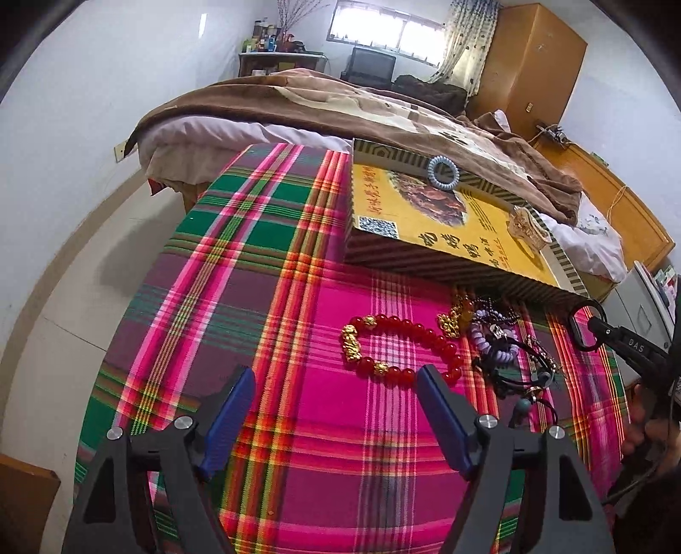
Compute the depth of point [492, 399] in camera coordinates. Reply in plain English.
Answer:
Point [492, 399] is at a depth of 15.7 centimeters.
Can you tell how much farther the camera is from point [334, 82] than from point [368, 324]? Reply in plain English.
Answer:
With point [368, 324] set to zero depth, point [334, 82] sits at 71.7 centimeters.
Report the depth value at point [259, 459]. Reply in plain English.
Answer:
Point [259, 459] is at a depth of 11.2 centimeters.
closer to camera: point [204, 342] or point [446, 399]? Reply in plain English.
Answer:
Comparing how far point [204, 342] and point [446, 399] are from the camera, the nearer is point [446, 399].
